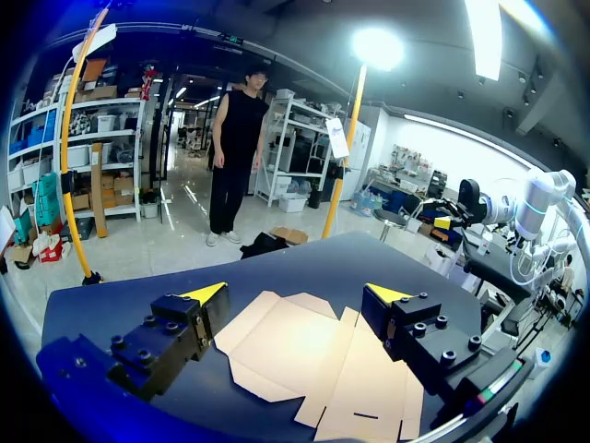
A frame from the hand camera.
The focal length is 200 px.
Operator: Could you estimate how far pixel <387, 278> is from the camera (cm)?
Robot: About 54.1 cm
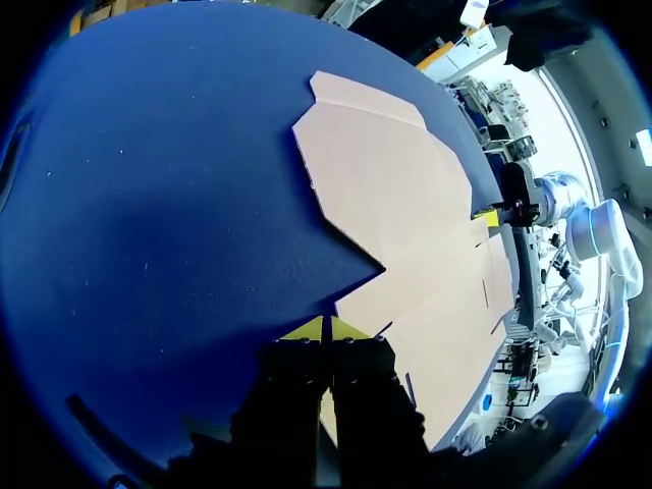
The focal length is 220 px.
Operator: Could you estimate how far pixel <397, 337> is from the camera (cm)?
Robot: About 12.8 cm
